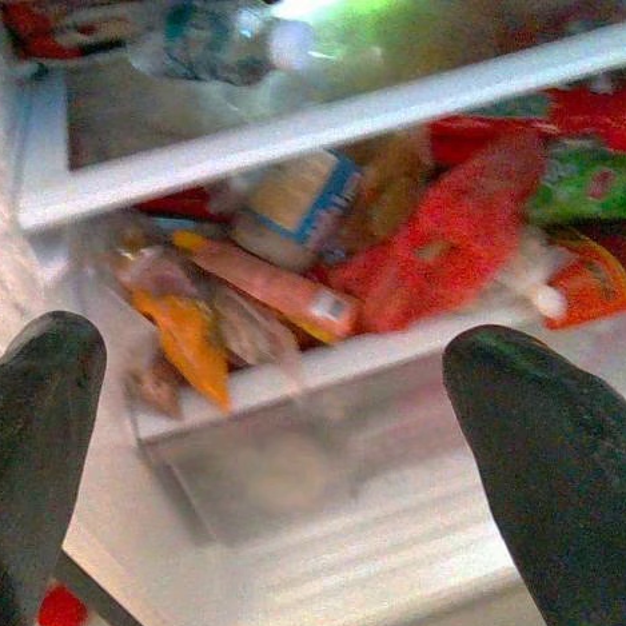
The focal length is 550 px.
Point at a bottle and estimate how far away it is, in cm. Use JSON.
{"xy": [227, 40], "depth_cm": 36.1}
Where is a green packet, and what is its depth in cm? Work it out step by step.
Position in the image: (591, 183)
Edge pixels: (595, 147), (595, 219)
Span in the image = 219 - 147 = 72 px
Real span ≈ 5.6 cm
Distance = focal length * real span / span in the image = 550 * 5.6 / 72 = 42.8 cm
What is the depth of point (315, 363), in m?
0.459
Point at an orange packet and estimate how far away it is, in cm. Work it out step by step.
Position in the image: (325, 313)
Edge pixels: (192, 256), (354, 327)
Span in the image = sqrt((354 - 192)^2 + (327 - 256)^2) = 177 px
Real span ≈ 14.9 cm
Distance = focal length * real span / span in the image = 550 * 14.9 / 177 = 46.3 cm
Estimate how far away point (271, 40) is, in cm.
33.6
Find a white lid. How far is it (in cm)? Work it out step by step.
Position in the image: (292, 36)
Edge pixels: (268, 45), (311, 45)
Span in the image = 311 - 268 = 43 px
Real span ≈ 2.7 cm
Distance = focal length * real span / span in the image = 550 * 2.7 / 43 = 34.5 cm
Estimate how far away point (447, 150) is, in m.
0.445
